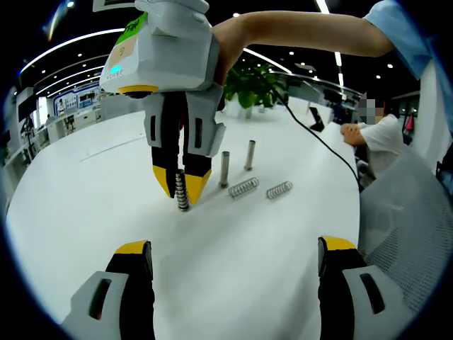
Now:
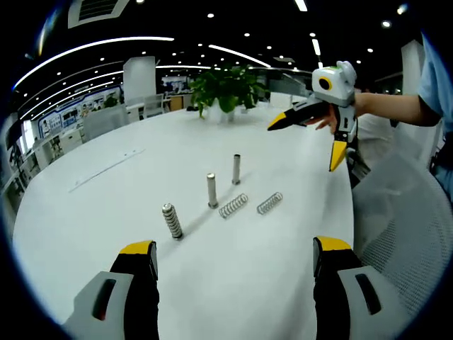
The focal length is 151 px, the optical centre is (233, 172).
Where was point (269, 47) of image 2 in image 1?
[291, 53]
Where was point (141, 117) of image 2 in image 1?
hidden
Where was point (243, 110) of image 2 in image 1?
[261, 109]
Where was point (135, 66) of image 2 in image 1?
hidden
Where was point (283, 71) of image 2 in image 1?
[303, 79]
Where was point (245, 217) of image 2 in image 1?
[254, 200]
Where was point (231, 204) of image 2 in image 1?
[242, 185]
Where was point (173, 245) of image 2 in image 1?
[177, 216]
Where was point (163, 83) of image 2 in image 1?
hidden
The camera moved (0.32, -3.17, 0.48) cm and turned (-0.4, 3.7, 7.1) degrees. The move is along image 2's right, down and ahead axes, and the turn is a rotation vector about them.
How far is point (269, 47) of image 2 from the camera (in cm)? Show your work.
Match in image 1: (291, 53)
Lens distortion: too large to triangulate
Depth: about 391.3 cm
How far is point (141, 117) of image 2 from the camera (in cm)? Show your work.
Match in image 1: hidden, so can't triangulate
Depth: about 232.6 cm
